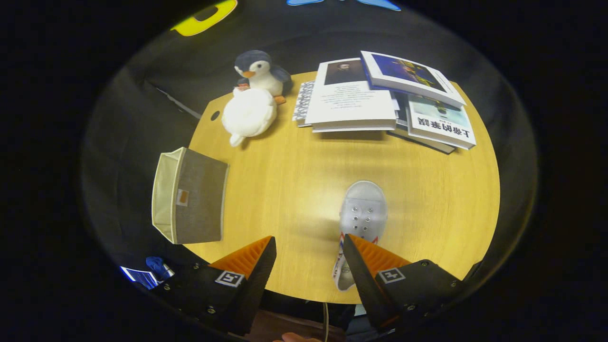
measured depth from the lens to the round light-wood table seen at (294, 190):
13.8in
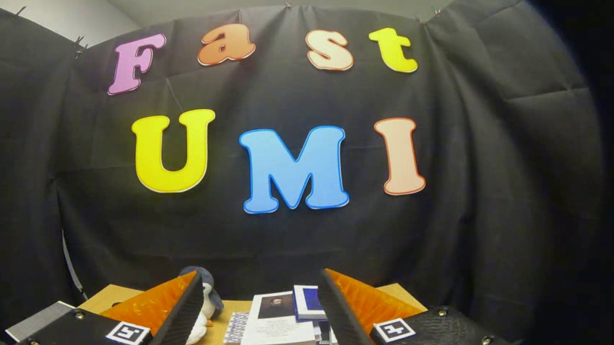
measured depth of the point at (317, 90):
31.4in
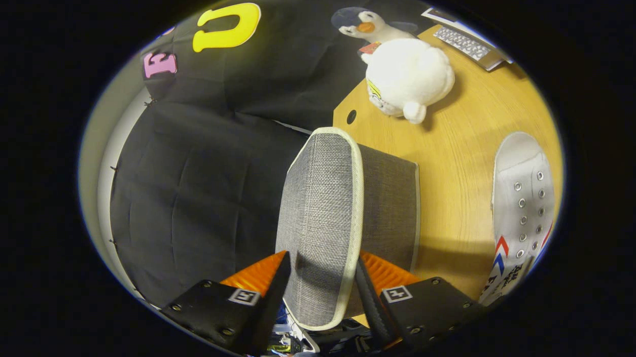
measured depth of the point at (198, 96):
26.9in
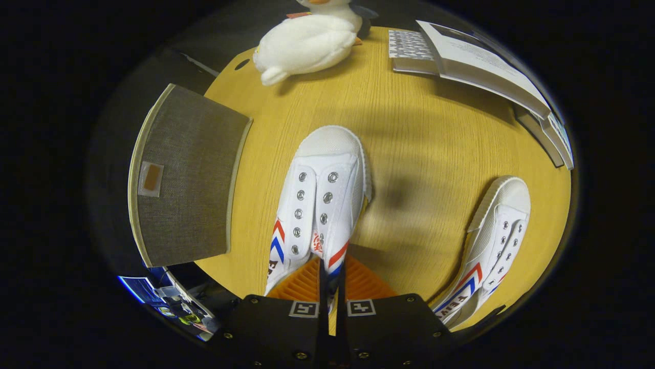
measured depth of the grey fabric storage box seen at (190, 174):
6.2in
